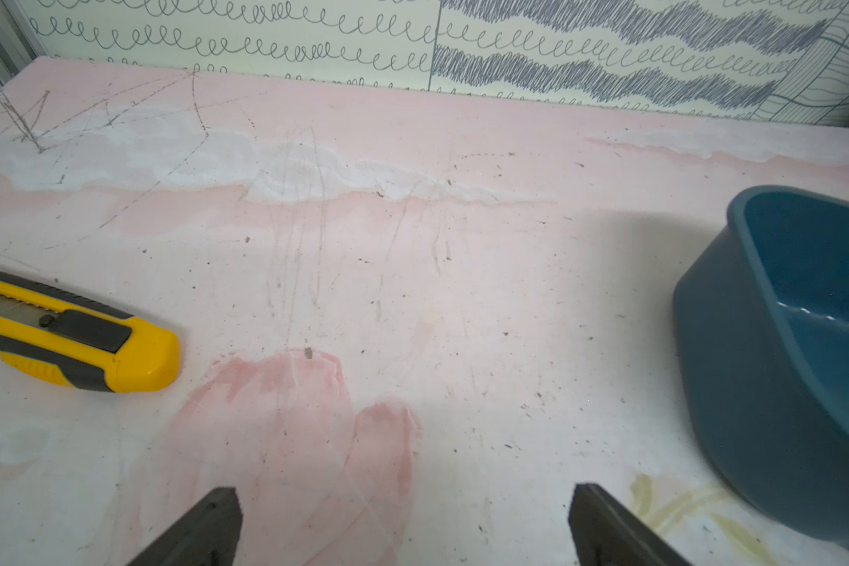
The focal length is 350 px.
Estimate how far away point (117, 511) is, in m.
0.135
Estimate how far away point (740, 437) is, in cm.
15.0
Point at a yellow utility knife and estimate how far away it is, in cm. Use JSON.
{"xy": [78, 344], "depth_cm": 14.9}
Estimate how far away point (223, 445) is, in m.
0.152
